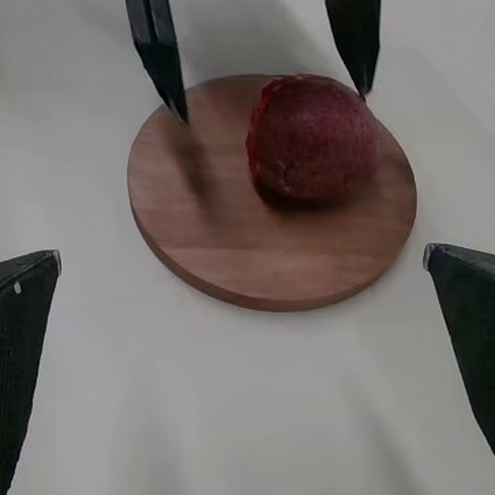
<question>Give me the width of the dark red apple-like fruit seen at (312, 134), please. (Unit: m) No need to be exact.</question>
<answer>0.05 m.</answer>
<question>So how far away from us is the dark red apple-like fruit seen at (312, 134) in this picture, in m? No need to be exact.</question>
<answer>0.22 m.</answer>
